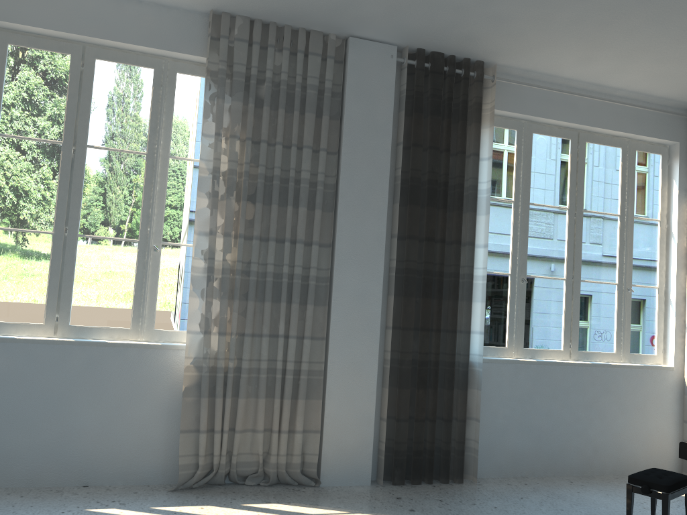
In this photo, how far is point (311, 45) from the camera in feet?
14.1

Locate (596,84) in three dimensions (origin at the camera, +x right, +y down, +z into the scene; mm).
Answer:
(2111, -1503, 4958)

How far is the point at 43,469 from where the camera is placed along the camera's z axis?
373cm

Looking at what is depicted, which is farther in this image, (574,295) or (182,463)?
(574,295)

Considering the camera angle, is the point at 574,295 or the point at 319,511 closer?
the point at 319,511

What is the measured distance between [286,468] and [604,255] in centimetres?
323

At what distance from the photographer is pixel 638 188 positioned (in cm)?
531

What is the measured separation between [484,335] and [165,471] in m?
2.59

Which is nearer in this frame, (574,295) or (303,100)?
(303,100)

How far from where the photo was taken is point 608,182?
522 cm

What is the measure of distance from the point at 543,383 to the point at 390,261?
166cm

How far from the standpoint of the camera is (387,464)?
14.3 feet

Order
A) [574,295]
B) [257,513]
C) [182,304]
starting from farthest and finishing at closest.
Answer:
[574,295] > [182,304] > [257,513]

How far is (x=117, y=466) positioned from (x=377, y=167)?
2690 mm

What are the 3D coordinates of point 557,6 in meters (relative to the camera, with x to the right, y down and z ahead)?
(1.36, -1.64, 3.77)

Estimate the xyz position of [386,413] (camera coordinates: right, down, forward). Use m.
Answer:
(0.31, 1.06, 4.26)

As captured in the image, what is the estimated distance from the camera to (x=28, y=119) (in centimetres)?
390

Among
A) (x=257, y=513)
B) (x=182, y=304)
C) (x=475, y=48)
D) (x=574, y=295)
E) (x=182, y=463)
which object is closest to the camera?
(x=257, y=513)

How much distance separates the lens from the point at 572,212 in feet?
16.7

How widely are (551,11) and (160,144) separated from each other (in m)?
2.74

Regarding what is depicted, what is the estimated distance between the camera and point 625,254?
5213mm

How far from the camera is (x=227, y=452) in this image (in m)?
4.00

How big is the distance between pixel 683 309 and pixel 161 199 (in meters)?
4.50
